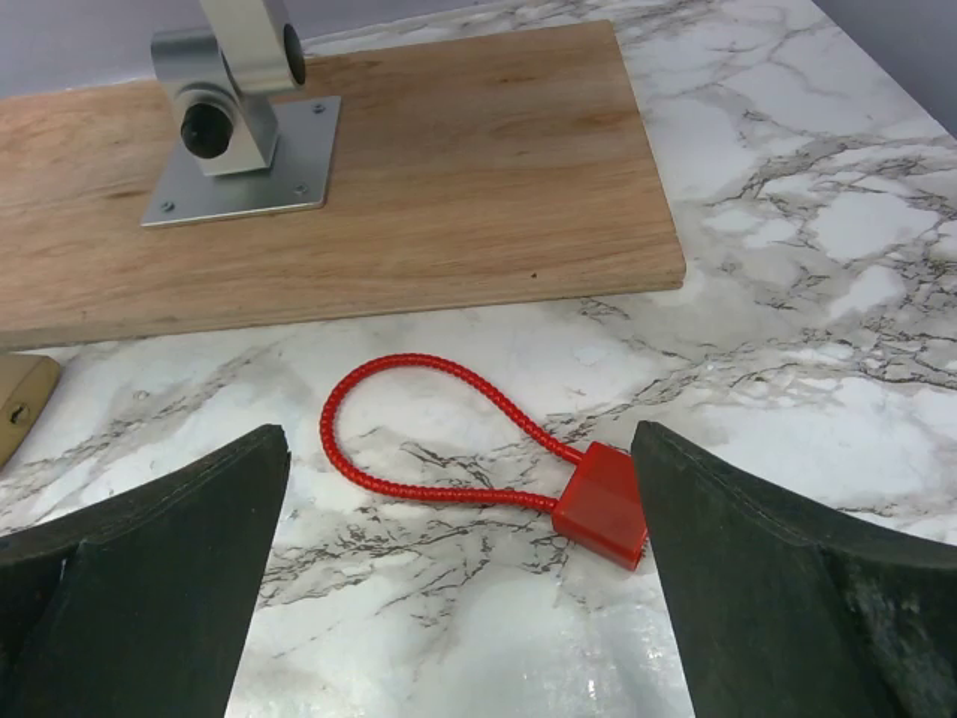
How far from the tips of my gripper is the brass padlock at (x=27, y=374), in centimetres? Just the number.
22.5

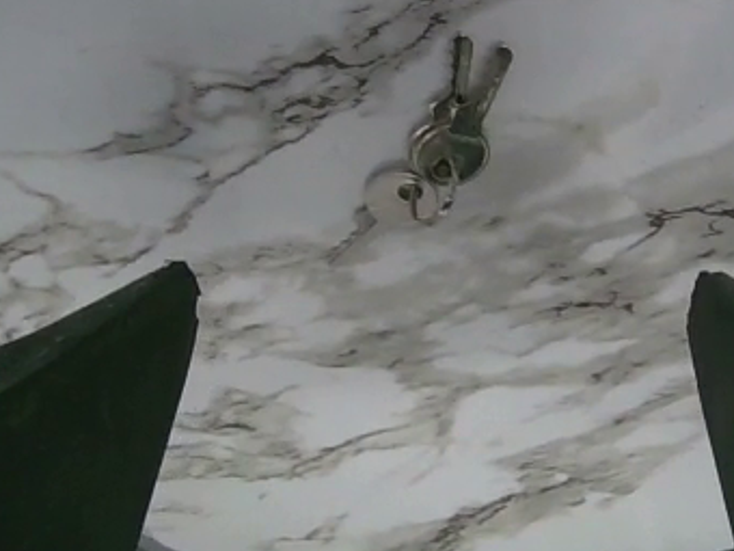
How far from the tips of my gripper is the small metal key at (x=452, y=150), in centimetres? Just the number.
3.3

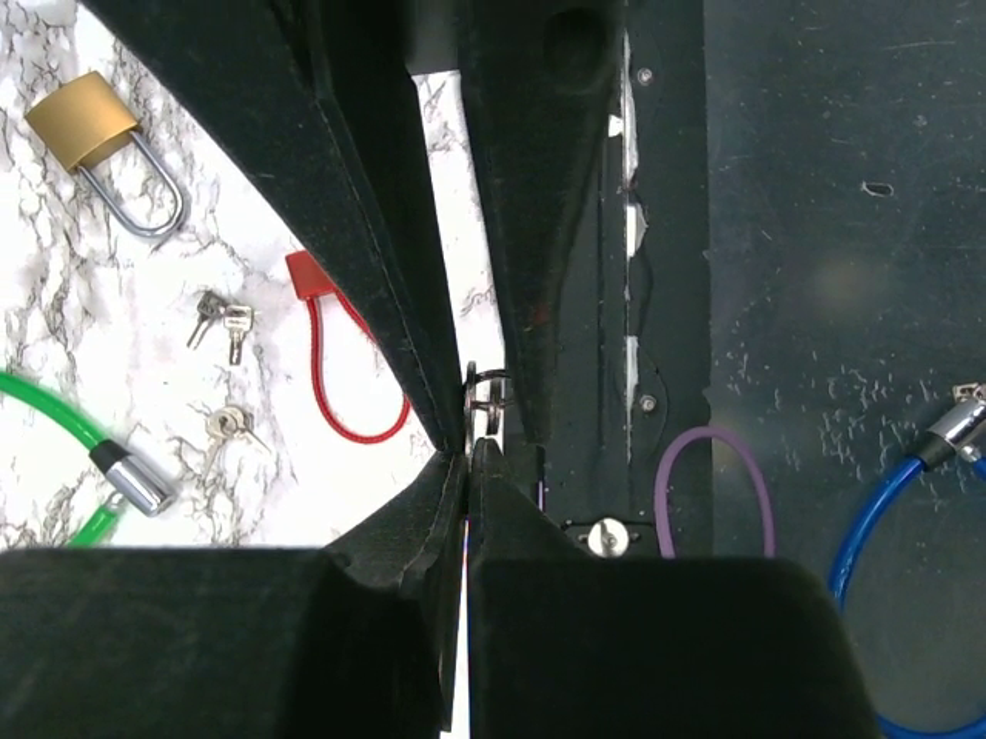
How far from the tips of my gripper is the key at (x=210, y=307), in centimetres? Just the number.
33.1

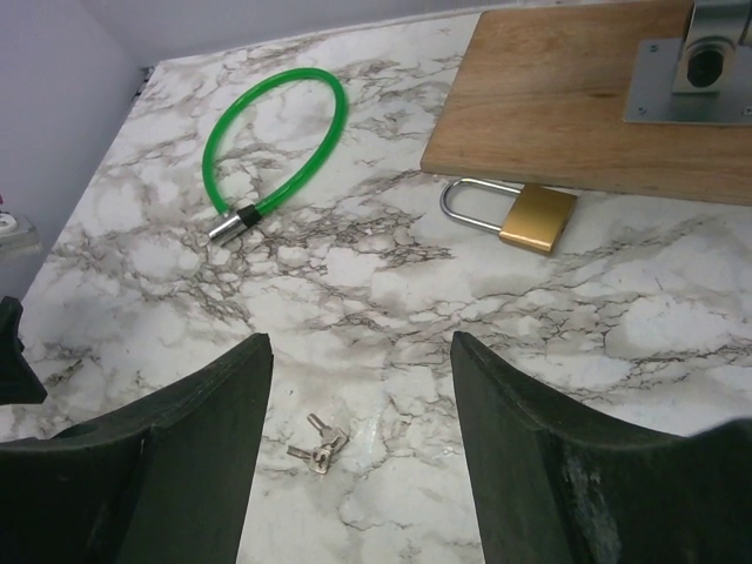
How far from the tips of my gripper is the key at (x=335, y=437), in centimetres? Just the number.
24.9

